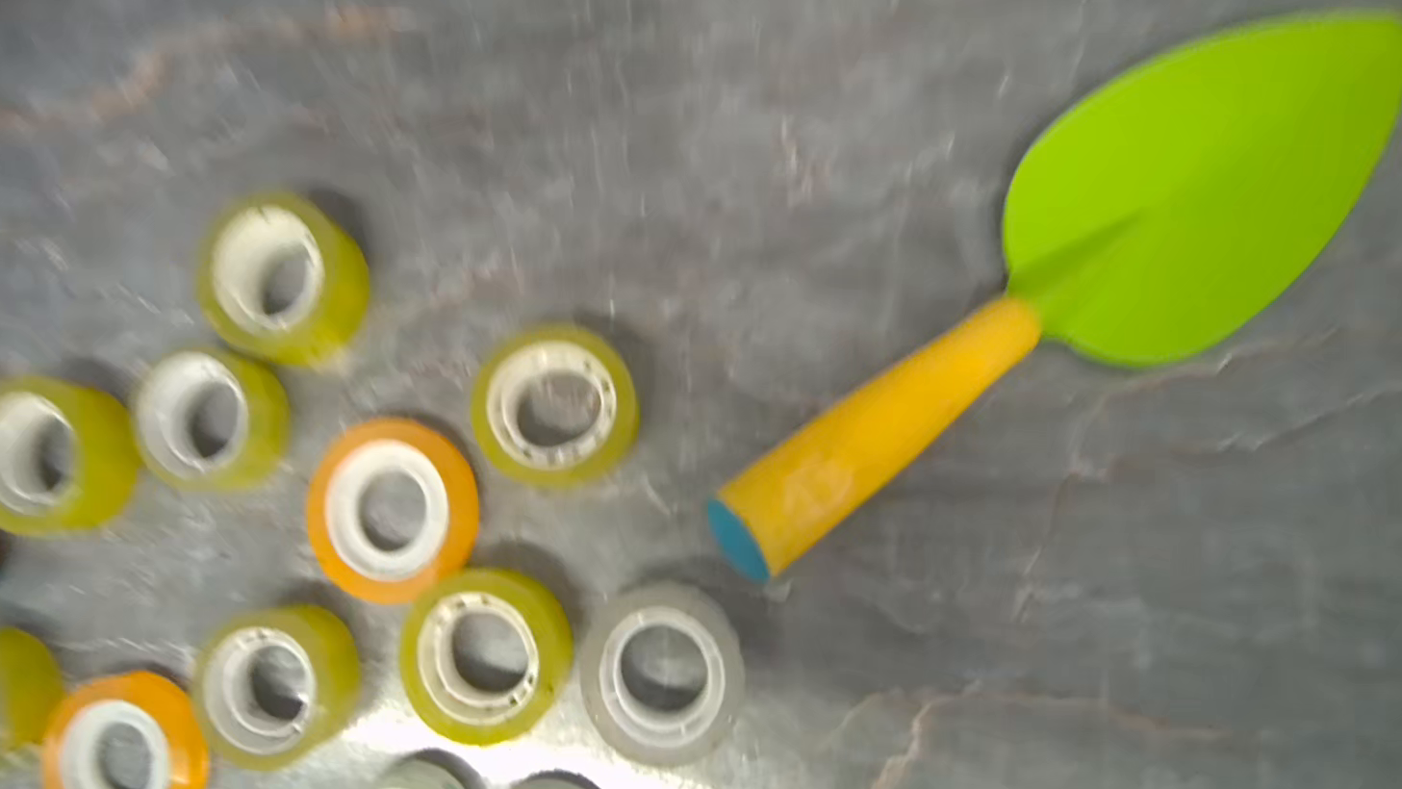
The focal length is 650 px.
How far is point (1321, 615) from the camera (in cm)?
18.1
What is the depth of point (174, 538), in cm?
21.9
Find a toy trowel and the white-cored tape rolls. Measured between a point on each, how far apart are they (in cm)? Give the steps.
Toy trowel: pixel (1192, 189), depth: about 18.1 cm
White-cored tape rolls: pixel (556, 640), depth: about 19.4 cm
Difference in the image plane: about 21.6 cm
Depth difference = 19.4 - 18.1 = 1.3 cm
Distance = sqrt(difference in the image plane^2 + depth difference^2) = sqrt(21.6^2 + 1.3^2) = 21.6 cm
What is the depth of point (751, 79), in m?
0.203
